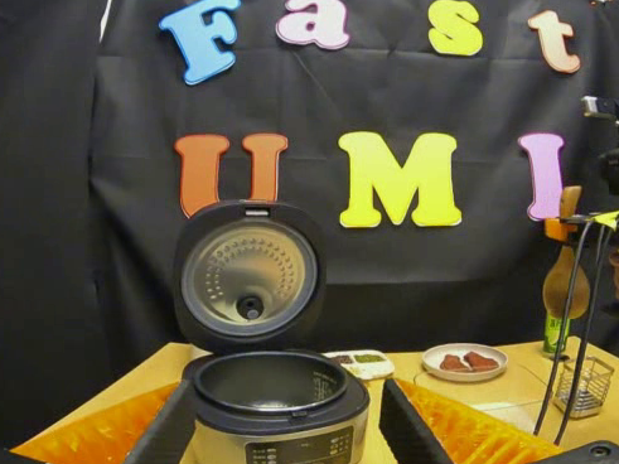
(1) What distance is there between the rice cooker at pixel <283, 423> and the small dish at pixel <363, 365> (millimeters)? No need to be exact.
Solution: Approx. 493 mm.
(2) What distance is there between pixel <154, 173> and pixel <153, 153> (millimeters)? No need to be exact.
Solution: Approx. 65 mm.
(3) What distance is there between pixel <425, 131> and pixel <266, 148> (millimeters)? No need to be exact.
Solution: Approx. 441 mm.
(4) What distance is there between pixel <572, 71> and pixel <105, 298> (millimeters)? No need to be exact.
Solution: Approx. 1650 mm.
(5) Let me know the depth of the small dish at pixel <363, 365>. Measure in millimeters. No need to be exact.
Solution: Approx. 837 mm.
